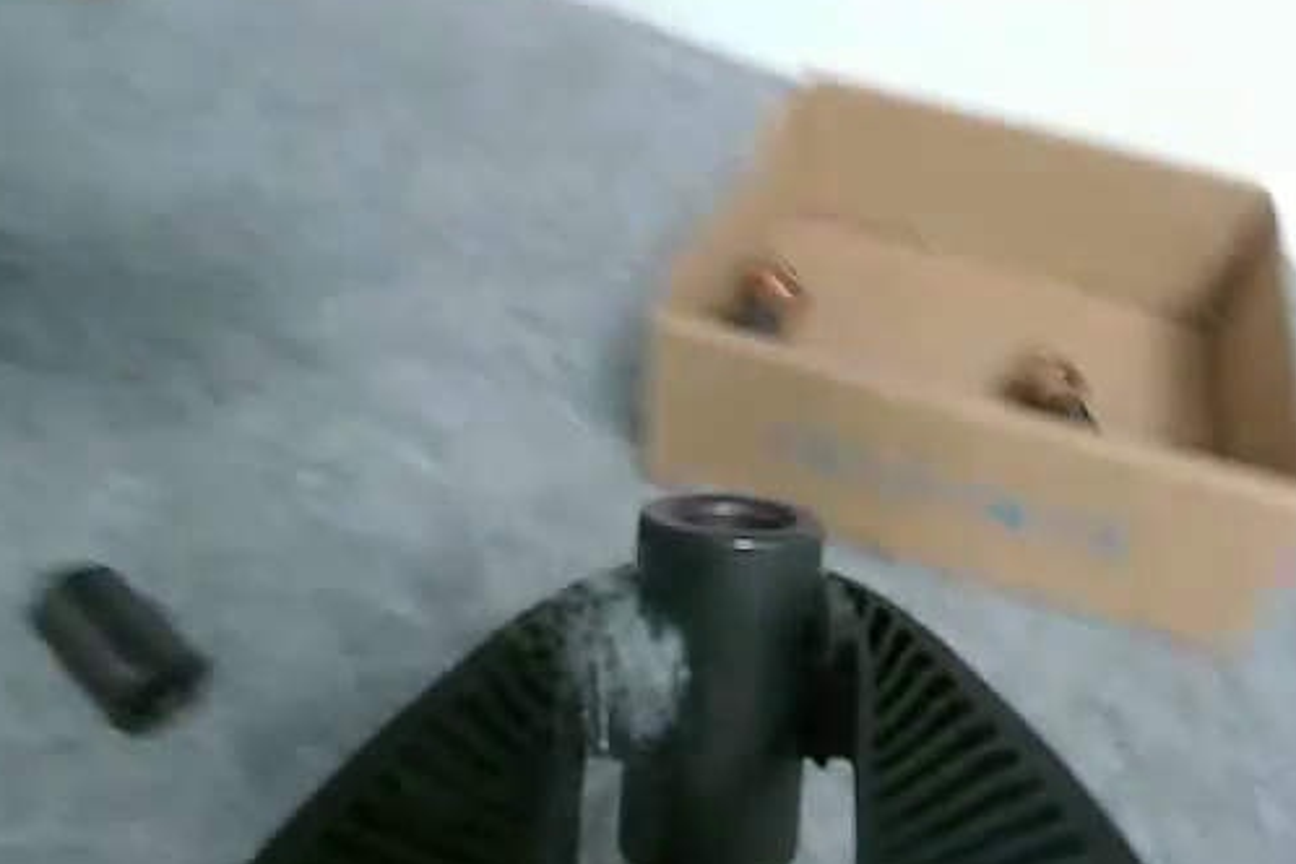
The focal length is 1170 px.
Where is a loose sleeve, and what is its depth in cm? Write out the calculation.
Location: (118, 646)
Opposite edges: (52, 573), (178, 715)
Apparent size = sqrt((178 - 52)^2 + (715 - 573)^2) = 190 px
True size: about 3.7 cm
Distance from the camera = focal length * true size / apparent size = 1170 * 3.7 / 190 = 22.8 cm
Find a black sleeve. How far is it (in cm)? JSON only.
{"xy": [719, 774], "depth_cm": 11.7}
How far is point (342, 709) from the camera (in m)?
0.23
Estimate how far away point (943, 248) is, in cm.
39.3
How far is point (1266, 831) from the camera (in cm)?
24.1
